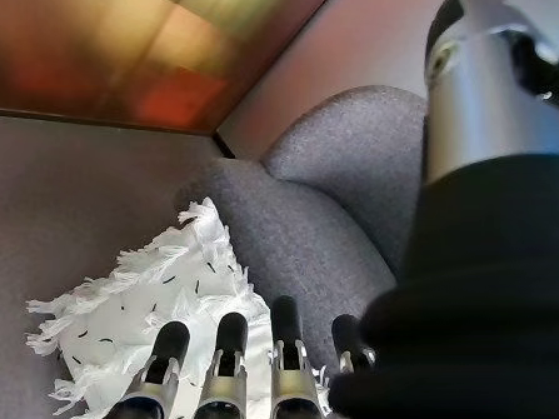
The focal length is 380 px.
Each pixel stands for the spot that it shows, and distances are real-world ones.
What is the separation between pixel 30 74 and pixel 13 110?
113mm

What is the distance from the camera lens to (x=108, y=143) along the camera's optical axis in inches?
44.74

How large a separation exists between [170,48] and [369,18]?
0.708m

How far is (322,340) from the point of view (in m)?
0.654

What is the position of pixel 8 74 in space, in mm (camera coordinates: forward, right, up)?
(876, -625, 310)

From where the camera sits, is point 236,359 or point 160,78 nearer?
point 236,359

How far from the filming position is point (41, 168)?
90.5cm

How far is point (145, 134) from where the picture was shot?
4.277 feet

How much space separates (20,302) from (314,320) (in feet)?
1.767

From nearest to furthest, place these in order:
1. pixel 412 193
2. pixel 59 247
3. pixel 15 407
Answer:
pixel 15 407, pixel 59 247, pixel 412 193

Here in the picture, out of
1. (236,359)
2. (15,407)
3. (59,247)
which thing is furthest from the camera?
(59,247)

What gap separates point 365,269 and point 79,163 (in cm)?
78.5

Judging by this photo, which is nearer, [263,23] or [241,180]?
[241,180]

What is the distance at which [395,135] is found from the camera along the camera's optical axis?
3.426 ft

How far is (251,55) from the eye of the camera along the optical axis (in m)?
1.426

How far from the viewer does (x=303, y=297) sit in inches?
26.74

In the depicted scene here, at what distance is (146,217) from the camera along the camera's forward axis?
1.059 metres

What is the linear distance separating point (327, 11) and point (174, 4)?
2.085ft

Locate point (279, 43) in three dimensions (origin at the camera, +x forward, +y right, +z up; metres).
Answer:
(1.478, -0.003, 0.617)

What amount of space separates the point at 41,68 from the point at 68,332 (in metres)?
0.658

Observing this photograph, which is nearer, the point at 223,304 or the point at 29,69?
the point at 223,304

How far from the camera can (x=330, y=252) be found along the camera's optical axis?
83.3 centimetres

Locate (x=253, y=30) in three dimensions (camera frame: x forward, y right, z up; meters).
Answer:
(1.324, -0.090, 0.595)
